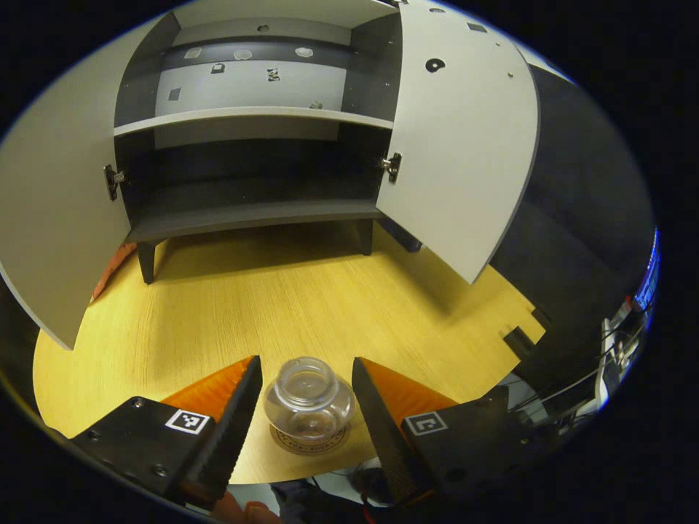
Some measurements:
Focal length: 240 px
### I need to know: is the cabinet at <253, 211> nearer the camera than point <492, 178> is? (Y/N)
N

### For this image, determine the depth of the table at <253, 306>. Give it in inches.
approximately 13.1in

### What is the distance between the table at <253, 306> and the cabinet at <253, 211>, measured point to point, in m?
approximately 0.173m

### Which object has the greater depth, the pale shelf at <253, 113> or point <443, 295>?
point <443, 295>

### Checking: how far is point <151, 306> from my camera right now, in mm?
approximately 273mm

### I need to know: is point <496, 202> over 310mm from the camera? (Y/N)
N

